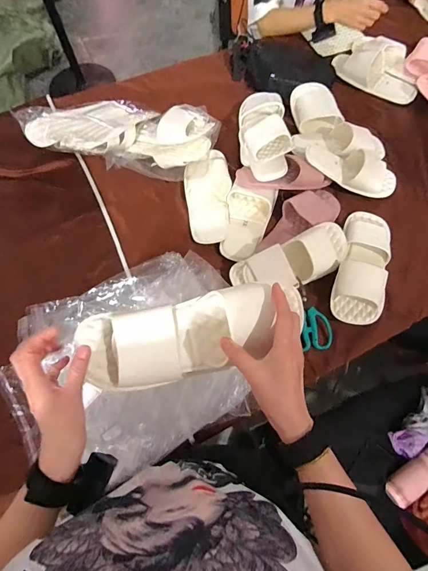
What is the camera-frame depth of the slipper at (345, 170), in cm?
80.6
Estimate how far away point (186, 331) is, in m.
0.397
